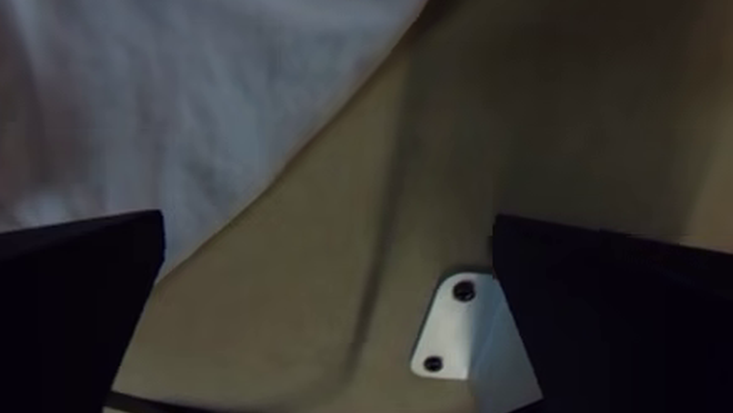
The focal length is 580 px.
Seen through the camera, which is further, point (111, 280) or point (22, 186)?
point (22, 186)

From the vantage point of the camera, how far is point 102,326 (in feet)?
0.29

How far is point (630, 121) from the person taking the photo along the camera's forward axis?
158 mm

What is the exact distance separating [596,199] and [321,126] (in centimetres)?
9.0

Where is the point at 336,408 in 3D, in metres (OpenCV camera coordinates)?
(-0.012, 0.089, 0.239)

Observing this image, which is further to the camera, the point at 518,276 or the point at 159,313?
the point at 159,313

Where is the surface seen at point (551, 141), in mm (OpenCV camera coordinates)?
(54, -17, 162)

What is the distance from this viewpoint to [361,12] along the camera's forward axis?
13.1 cm

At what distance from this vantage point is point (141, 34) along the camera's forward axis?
0.460ft

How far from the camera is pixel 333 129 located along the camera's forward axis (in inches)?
6.28

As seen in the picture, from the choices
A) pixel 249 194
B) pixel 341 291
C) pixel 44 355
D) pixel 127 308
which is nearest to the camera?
pixel 44 355

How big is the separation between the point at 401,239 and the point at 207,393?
4.72 inches

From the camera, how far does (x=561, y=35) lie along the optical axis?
143 mm

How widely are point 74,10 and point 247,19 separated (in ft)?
0.17

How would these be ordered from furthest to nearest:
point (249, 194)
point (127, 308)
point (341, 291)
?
point (341, 291)
point (249, 194)
point (127, 308)

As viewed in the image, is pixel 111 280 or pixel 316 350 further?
pixel 316 350

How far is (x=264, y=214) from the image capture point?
0.18 m

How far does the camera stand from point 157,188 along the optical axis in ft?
0.56

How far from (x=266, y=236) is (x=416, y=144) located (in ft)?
0.19

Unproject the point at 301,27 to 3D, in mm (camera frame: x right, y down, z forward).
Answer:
(-16, -44, 136)

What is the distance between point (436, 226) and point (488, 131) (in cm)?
3.6

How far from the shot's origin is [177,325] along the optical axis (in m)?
0.21
